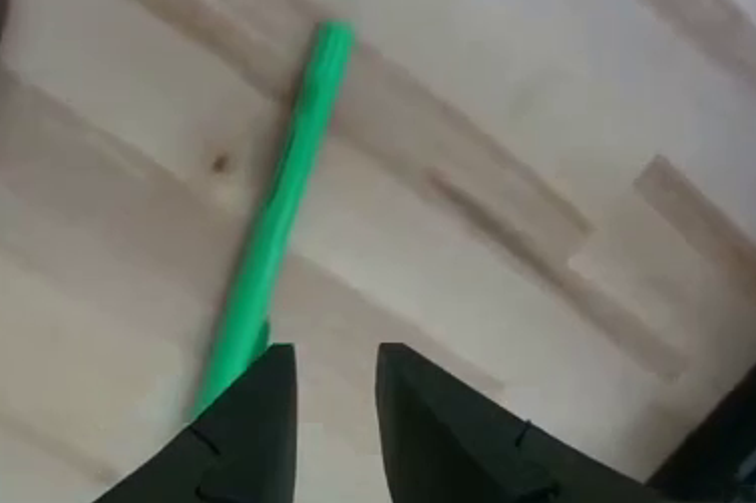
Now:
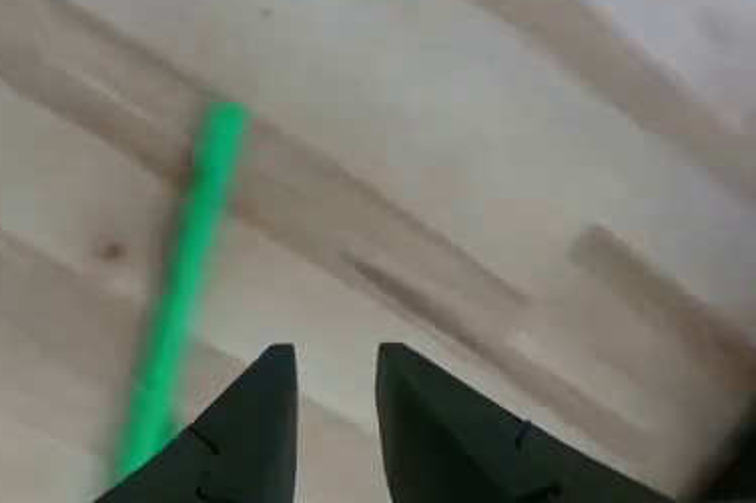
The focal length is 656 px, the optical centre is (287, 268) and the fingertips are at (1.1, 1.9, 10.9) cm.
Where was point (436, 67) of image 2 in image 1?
out of view
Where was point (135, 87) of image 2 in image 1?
[251, 6]
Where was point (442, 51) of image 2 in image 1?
out of view
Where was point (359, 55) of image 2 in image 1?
out of view
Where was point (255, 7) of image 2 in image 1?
out of view
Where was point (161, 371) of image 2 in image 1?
[256, 281]
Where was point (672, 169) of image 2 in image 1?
[738, 107]
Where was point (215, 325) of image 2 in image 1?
[305, 237]
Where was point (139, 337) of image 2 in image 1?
[238, 249]
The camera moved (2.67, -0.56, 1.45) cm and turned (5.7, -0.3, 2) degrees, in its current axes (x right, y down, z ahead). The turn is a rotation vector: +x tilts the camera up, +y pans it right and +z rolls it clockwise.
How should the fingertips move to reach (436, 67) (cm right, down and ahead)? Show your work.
Match in image 1: out of view, so can't triangulate
Estimated depth ≈ 17.0 cm
Right of the camera = (x - centre x) × depth / focal length = (436 - 287) × 17.0 / 656 = 3.9 cm
Down from the camera = (y - centre y) × depth / focal length = (67 - 268) × 17.0 / 656 = -5.2 cm
Offset = (right, down, depth) - fingertips = (3.9, -5.2, 17.0) - (1.1, 1.9, 10.9) = (2.8, -7.1, 6.1) cm
Between the fingers? no
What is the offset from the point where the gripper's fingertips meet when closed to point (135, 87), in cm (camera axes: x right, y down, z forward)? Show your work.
Match in image 1: (251, 6)
Lens distortion: small
With the camera's turn undone = (251, 6) rotated by (-5.7, 0.3, -2) degrees = (248, 80)
Parallax in x = 248 - 135 = 113 px
Pixels from centre = 248 - 287 = -39 px
Depth = (focal length × move right - pixels from centre × move ahead) / parallax = (656 × 2.67 - (-39) × 1.45) / 113 = (1751.52 - (-56.55)) / 113 = 1808.07 / 113 = 16.0 cm
Right of the camera = (x - centre x) × depth / focal length = (135 - 287) × 16.0 / 656 = -3.7 cm
Down from the camera = (y - centre y) × depth / focal length = (87 - 268) × 16.0 / 656 = -4.4 cm
Offset = (right, down, depth) - fingertips = (-3.7, -4.4, 16.0) - (1.1, 1.9, 10.9) = (-4.8, -6.3, 5.1) cm
Between the fingers? no
